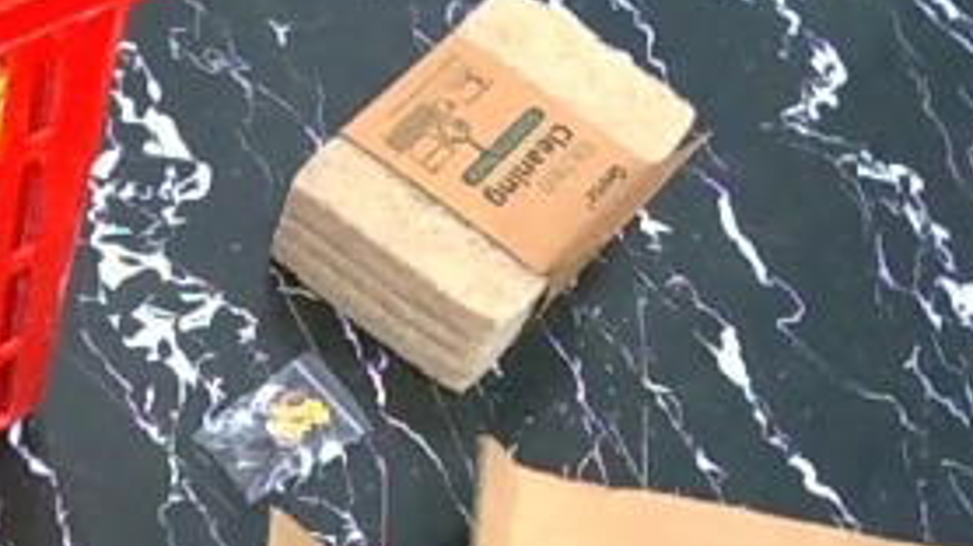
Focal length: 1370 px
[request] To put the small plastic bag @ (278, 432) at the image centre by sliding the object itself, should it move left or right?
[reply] right
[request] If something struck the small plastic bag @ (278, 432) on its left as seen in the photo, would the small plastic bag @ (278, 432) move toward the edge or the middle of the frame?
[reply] the middle
